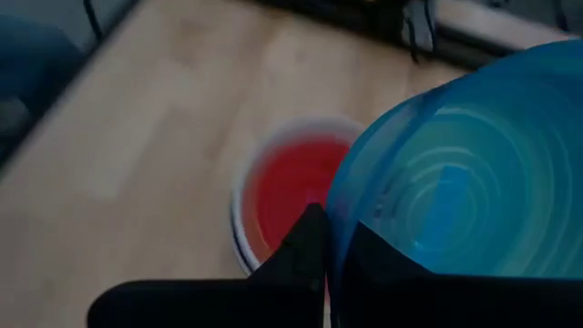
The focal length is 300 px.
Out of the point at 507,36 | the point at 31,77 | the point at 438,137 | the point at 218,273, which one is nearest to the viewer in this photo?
the point at 438,137

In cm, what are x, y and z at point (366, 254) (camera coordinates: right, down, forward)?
(1.7, 2.0, 6.6)

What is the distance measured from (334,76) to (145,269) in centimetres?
34.0

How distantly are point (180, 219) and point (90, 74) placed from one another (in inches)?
8.80

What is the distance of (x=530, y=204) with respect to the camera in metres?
0.14

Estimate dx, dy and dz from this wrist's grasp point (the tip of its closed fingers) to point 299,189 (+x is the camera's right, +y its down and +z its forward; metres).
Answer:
(-0.005, 0.002, 0.136)

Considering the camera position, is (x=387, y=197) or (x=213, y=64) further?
(x=213, y=64)

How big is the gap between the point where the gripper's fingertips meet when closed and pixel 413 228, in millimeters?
54

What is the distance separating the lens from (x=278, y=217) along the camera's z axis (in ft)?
0.75

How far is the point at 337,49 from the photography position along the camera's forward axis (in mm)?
452

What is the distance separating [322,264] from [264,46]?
1.361 feet

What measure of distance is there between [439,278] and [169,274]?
30.5 centimetres

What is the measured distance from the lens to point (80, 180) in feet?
1.02

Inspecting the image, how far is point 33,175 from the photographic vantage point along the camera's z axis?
30.6 cm

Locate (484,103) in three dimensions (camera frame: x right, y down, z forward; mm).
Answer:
(76, -25, 116)

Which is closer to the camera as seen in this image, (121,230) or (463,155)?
(463,155)

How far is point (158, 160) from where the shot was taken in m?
0.34

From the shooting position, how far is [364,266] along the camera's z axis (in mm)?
62

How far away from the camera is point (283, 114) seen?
0.39 metres

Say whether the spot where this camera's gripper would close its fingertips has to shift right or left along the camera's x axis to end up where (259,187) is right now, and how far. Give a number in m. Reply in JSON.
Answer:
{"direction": "left", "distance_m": 0.036}

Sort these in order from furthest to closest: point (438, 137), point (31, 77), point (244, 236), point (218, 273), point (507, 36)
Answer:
point (507, 36)
point (31, 77)
point (218, 273)
point (244, 236)
point (438, 137)

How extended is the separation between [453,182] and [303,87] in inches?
12.05

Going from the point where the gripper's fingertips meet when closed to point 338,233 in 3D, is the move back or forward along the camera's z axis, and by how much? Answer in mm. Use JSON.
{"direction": "back", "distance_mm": 29}

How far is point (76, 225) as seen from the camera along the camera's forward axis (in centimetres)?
29.4

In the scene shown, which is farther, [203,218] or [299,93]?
[299,93]

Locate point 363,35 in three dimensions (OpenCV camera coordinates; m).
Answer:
(0.114, -0.208, 0.474)
